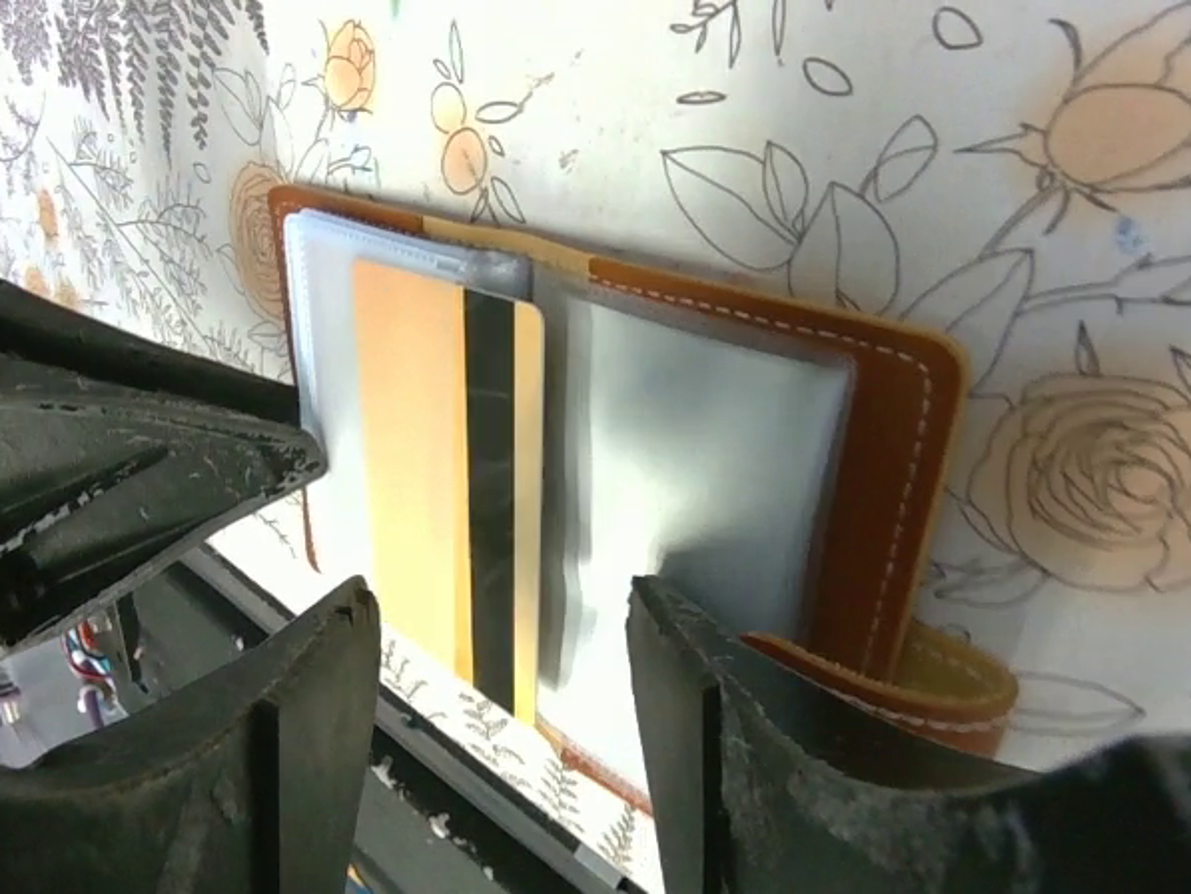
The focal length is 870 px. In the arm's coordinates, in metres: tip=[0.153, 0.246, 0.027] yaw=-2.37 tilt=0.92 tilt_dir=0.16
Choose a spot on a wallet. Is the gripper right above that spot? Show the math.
Wallet: pixel (832, 380)
Going straight down, the gripper lands at: (553, 571)
Gap right in the picture ≈ 0.045 m
Gap up in the picture ≈ 0.044 m
Picture right, in the arm's axes = (cos(yaw), sin(yaw)) = (cos(-2.37), sin(-2.37)) = (-0.717, -0.697)
Picture up, in the arm's axes = (-sin(yaw), cos(yaw)) = (0.697, -0.717)
Move = gap right × picture right + gap up × picture up = 0.045 × (-0.717, -0.697) + 0.044 × (0.697, -0.717) = (-0.002, -0.063) m
Target = tip + move = (0.153, 0.246) + (-0.002, -0.063) = (0.151, 0.183) m
Distance to move = √((-0.002)² + (-0.063)²) = 0.063 m
Lined up (within 0.02 m)? 0.063 ≥ 0.02, so no
